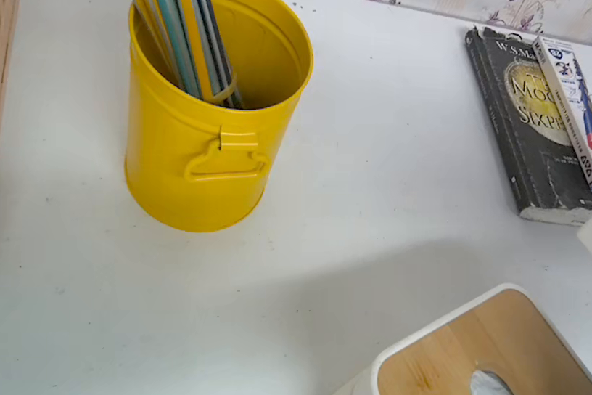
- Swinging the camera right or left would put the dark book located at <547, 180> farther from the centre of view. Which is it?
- Left.
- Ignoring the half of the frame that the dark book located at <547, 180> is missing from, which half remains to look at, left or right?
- Right.
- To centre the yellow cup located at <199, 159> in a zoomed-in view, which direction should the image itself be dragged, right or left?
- Right.
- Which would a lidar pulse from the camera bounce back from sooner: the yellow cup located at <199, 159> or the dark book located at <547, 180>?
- The yellow cup.
